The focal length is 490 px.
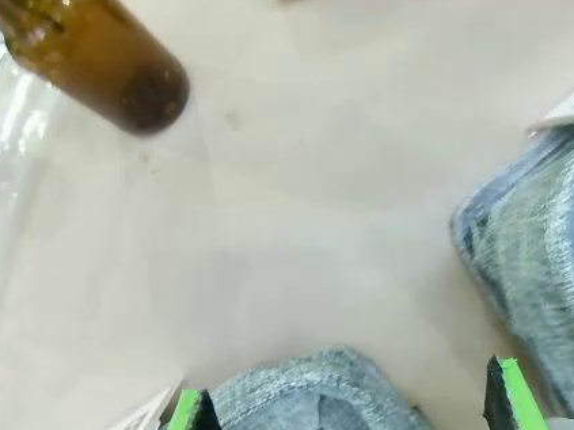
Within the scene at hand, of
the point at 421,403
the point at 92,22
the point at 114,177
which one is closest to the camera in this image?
the point at 92,22

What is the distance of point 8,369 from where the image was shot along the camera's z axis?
0.954 feet

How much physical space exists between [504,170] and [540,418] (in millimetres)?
166

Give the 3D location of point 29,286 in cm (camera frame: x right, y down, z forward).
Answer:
(-17.3, 4.5, 29.7)

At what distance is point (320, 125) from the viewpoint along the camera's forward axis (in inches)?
10.58

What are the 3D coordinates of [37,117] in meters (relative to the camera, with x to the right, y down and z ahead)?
(-0.180, -0.073, 0.320)

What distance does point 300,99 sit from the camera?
27.4 cm

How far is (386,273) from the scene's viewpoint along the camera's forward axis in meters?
0.25

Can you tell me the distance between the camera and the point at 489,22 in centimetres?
25.7

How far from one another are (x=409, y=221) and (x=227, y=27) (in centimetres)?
16.5

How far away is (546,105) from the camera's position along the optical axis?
0.794 feet

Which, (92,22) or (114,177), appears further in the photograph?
(114,177)

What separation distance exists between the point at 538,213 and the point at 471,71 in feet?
0.48

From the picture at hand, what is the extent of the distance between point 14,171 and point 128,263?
0.12 metres

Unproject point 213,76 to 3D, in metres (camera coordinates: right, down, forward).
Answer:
(-0.045, -0.084, 0.290)

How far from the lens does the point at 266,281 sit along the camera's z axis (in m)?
0.26

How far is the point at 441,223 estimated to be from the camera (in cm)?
24.5

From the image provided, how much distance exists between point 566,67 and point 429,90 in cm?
8.4

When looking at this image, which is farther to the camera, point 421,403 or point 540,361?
point 421,403

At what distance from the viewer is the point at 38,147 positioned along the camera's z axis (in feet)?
1.03

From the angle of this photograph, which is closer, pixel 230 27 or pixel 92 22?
pixel 92 22

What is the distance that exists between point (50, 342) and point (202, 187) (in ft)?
0.47

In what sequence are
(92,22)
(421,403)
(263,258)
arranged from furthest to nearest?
(263,258) → (421,403) → (92,22)
